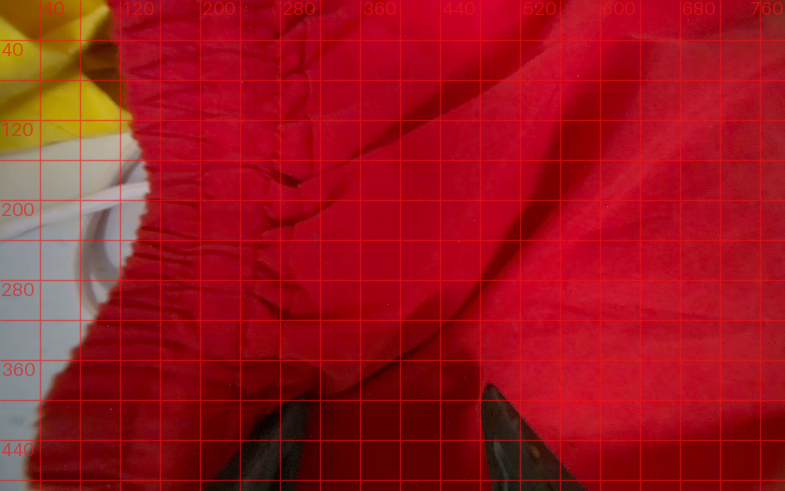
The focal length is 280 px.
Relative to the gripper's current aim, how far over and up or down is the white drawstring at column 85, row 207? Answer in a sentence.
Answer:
The gripper is lined up with the white drawstring at column 85, row 207 once it moves 0.093 m to the left and 0.058 m up.
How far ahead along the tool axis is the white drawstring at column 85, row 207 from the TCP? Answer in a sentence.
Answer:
The forward distance from the fingertips along the approach axis to the white drawstring at column 85, row 207 is 0.020 m.
